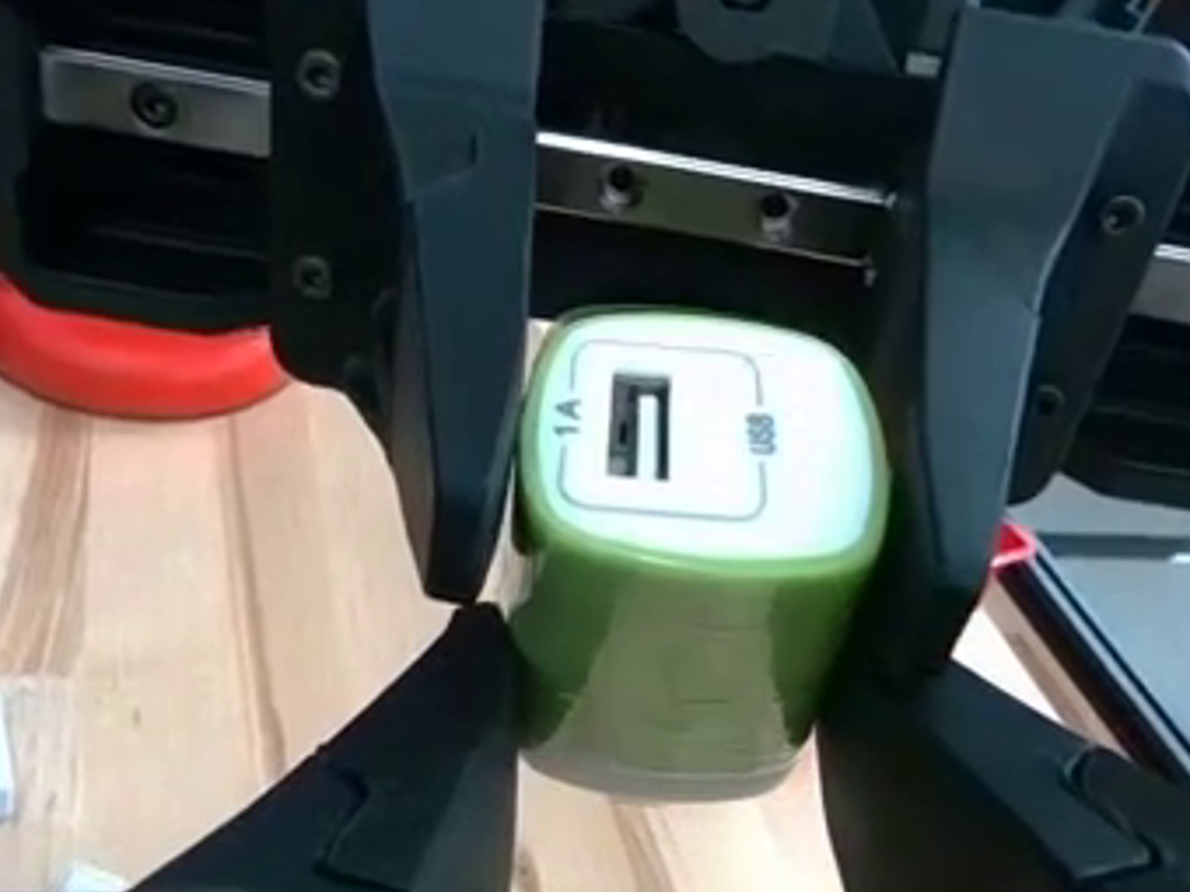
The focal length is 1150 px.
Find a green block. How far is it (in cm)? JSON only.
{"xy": [694, 557], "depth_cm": 8.2}
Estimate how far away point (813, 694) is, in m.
0.093
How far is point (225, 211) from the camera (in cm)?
15.9
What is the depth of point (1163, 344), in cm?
15.7
